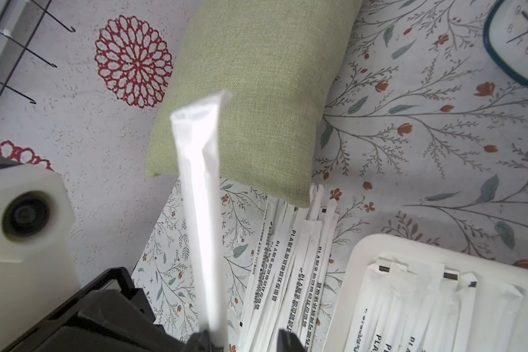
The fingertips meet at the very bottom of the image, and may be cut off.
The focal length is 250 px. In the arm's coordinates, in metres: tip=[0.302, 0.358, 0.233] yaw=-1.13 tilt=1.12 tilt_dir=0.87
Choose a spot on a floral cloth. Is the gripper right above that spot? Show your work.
Floral cloth: pixel (456, 158)
Where the gripper would land: (385, 351)
Error right in the picture ≈ 0.106 m
Error up in the picture ≈ 0.164 m
Picture right, in the arm's axes = (cos(yaw), sin(yaw)) = (cos(-1.13), sin(-1.13)) = (0.427, -0.904)
Picture up, in the arm's axes = (-sin(yaw), cos(yaw)) = (0.904, 0.427)
Move = error right * picture right + error up * picture up = 0.106 * (0.427, -0.904) + 0.164 * (0.904, 0.427) = (0.194, -0.026) m
New position = tip + move = (0.302, 0.358) + (0.194, -0.026) = (0.496, 0.332) m
Length of the move = sqrt(0.194^2 + (-0.026)^2) = 0.196 m
Lined up (within 0.02 m)? 0.196 >= 0.02, so no
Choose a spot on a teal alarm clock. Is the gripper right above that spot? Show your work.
Teal alarm clock: pixel (521, 33)
Where the gripper would land: (385, 351)
Error right in the picture ≈ 0.182 m
Error up in the picture ≈ 0.241 m
Picture right, in the arm's axes = (cos(yaw), sin(yaw)) = (cos(-1.13), sin(-1.13)) = (0.427, -0.904)
Picture up, in the arm's axes = (-sin(yaw), cos(yaw)) = (0.904, 0.427)
Move = error right * picture right + error up * picture up = 0.182 * (0.427, -0.904) + 0.241 * (0.904, 0.427) = (0.296, -0.062) m
New position = tip + move = (0.302, 0.358) + (0.296, -0.062) = (0.598, 0.296) m
Length of the move = sqrt(0.296^2 + (-0.062)^2) = 0.302 m
Lined up (within 0.02 m)? 0.302 >= 0.02, so no
